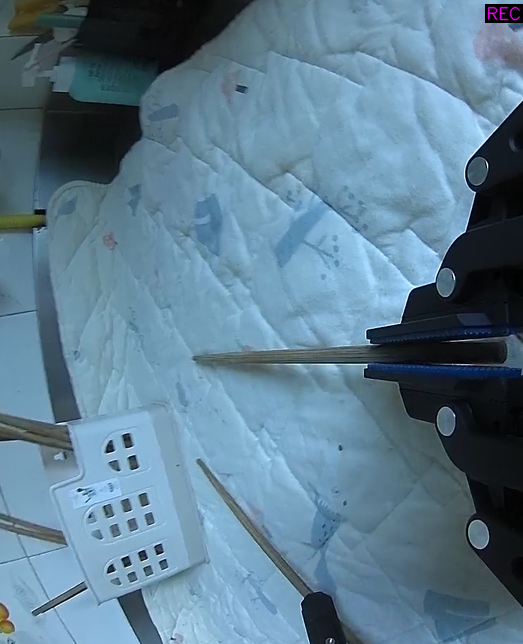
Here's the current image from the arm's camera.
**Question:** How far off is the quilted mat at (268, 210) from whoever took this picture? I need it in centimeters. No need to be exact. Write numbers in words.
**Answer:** Twenty centimetres

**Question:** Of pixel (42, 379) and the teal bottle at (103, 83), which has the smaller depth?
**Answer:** The teal bottle at (103, 83)

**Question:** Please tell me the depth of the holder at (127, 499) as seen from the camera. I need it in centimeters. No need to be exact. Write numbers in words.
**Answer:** Thirty centimetres

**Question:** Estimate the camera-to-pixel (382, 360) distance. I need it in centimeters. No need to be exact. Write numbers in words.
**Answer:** Twelve centimetres

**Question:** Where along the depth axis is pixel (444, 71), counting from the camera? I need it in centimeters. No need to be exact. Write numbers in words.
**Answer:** Ten centimetres

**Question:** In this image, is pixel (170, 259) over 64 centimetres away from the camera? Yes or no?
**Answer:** No

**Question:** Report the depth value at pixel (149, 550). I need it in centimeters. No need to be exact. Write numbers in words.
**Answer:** Thirty-one centimetres

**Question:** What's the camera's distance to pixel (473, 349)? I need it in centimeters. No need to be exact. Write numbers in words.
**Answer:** Ten centimetres

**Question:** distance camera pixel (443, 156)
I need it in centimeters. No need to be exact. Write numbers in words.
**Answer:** Eleven centimetres

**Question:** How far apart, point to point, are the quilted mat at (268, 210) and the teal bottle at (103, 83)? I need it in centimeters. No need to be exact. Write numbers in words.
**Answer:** Thirty-one centimetres

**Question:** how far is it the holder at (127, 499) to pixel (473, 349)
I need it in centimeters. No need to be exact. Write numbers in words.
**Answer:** Thirty-three centimetres

